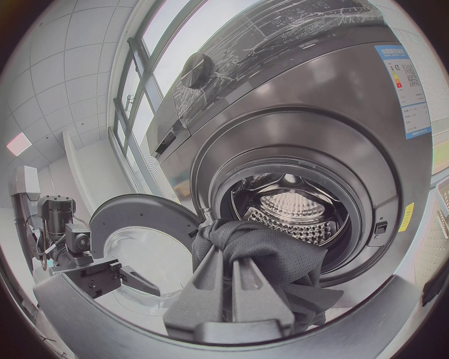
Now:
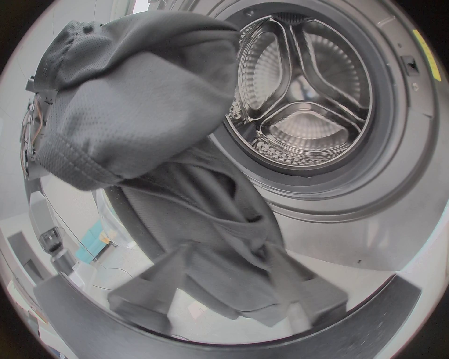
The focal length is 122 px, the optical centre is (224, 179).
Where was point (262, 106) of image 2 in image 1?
[257, 181]
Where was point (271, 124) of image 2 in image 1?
[263, 196]
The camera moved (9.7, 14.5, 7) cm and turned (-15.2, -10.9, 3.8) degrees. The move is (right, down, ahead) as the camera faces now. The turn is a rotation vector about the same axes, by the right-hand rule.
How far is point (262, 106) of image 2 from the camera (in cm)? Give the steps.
Same point in image 1: (257, 181)
Lens distortion: too large to triangulate
Depth ≈ 42.1 cm
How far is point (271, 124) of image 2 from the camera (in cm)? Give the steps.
Same point in image 1: (263, 196)
Lens distortion: too large to triangulate
Depth ≈ 45.2 cm
